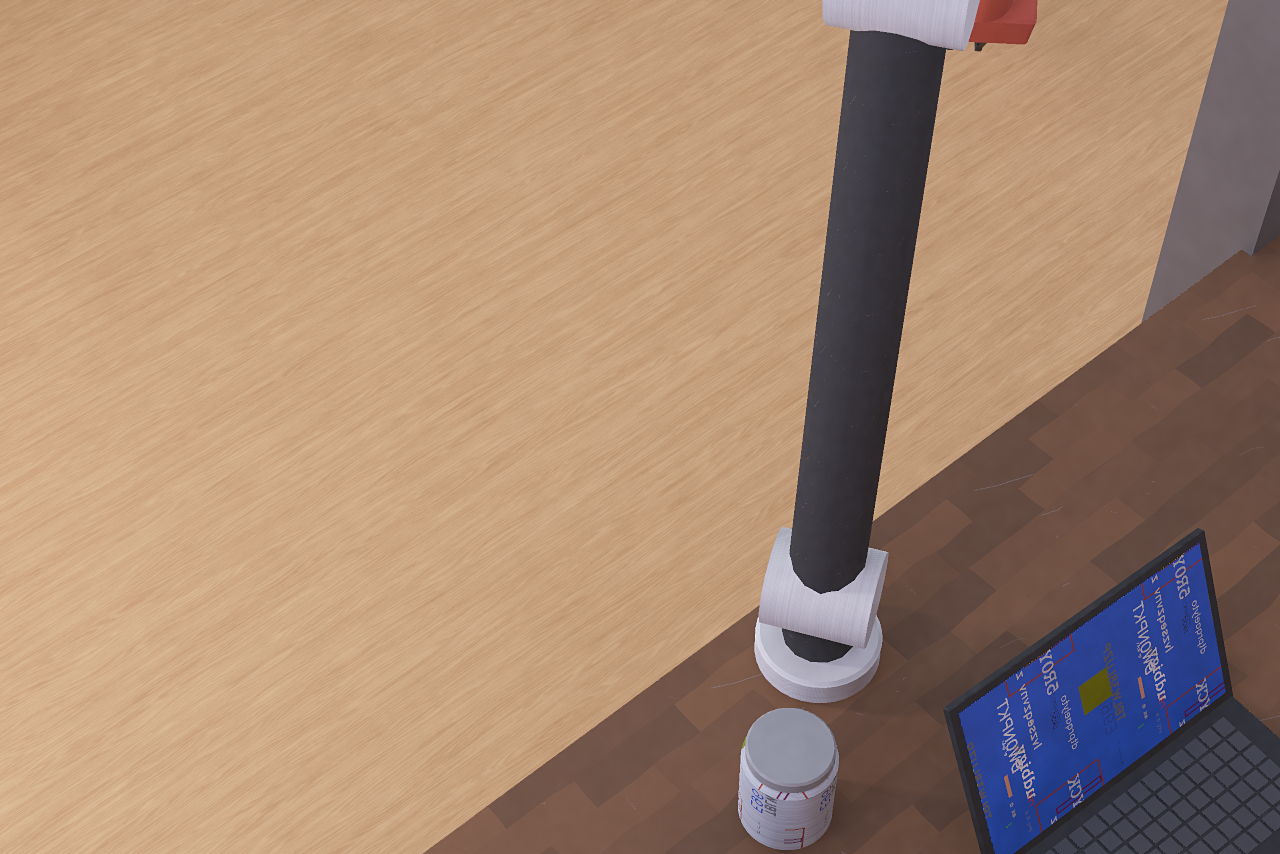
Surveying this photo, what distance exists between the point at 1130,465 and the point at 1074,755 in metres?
0.414

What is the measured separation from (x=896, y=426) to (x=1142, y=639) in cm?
128.7

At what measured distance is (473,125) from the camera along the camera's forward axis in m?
3.525

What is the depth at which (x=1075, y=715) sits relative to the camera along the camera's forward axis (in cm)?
177.7

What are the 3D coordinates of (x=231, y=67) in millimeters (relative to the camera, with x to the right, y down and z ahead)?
(-749, -659, 3634)

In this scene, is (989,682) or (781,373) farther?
(781,373)

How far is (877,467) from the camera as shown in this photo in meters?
1.727

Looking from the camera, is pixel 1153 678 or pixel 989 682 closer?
pixel 989 682

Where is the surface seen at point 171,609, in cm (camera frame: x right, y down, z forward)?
(-67.7, 26.4, 286.4)

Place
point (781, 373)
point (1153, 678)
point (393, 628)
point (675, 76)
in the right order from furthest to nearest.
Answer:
1. point (675, 76)
2. point (781, 373)
3. point (393, 628)
4. point (1153, 678)

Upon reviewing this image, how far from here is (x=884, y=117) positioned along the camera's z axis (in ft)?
4.788

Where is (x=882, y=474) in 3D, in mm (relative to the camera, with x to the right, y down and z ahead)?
(368, 72, 3010)

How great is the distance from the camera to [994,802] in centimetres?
174.8

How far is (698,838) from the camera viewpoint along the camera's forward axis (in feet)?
5.961

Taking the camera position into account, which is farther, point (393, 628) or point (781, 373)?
point (781, 373)

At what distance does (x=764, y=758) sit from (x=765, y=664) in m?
0.181

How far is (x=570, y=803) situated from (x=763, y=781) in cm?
20.8

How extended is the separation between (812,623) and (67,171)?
6.872 feet

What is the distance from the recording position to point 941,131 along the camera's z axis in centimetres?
350.3

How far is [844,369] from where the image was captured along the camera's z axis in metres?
1.632

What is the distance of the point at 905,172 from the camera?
1.496 m

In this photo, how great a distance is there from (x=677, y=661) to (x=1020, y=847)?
3.462 ft

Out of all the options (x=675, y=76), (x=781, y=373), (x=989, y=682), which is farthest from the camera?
(x=675, y=76)
